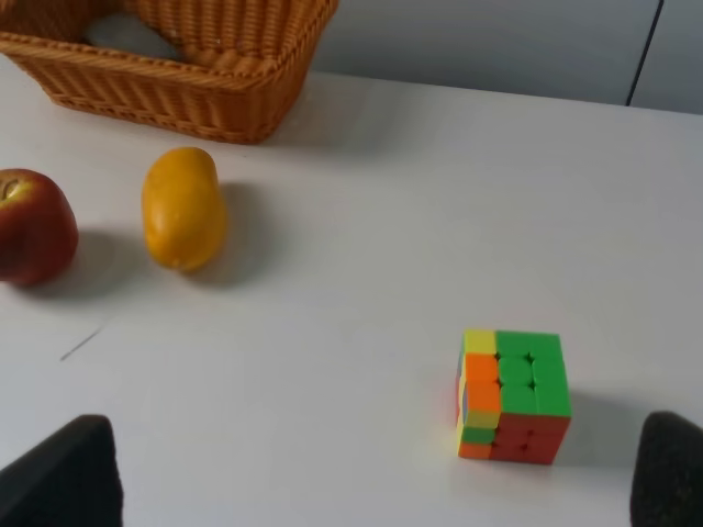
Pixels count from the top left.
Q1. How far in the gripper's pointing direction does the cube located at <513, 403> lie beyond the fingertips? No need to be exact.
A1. 17 centimetres

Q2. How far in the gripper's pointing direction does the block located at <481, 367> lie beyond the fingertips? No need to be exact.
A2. 19 centimetres

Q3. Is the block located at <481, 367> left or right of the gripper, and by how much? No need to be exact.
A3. right 7 centimetres

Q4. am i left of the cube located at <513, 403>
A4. yep

